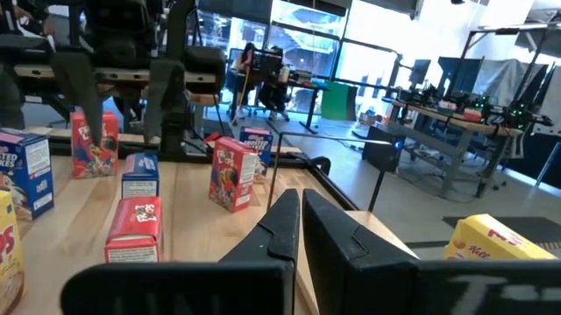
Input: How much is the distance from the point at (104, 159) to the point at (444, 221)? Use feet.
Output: 9.1 feet
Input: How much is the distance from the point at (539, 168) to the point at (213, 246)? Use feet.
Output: 15.8 feet
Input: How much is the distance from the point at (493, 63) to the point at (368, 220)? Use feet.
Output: 13.0 feet
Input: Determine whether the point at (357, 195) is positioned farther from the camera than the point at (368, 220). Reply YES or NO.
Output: YES
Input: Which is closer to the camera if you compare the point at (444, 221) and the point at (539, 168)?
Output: the point at (444, 221)
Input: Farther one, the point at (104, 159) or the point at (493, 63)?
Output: the point at (493, 63)
